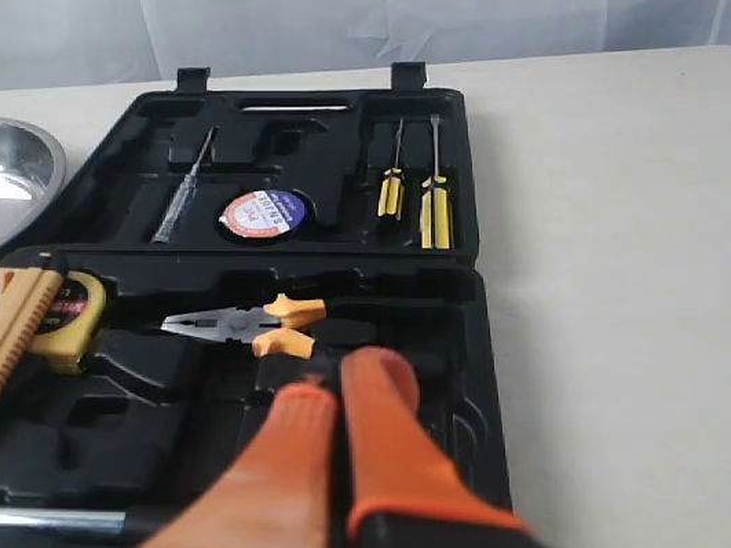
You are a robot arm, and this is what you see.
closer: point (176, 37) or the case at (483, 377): The case at (483, 377).
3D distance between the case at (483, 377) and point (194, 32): 55.0 cm.
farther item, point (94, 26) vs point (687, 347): Point (94, 26).
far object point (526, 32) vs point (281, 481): Point (526, 32).
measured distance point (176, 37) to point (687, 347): 58.5 cm.
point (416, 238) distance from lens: 43.0 cm.
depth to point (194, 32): 71.2 cm.
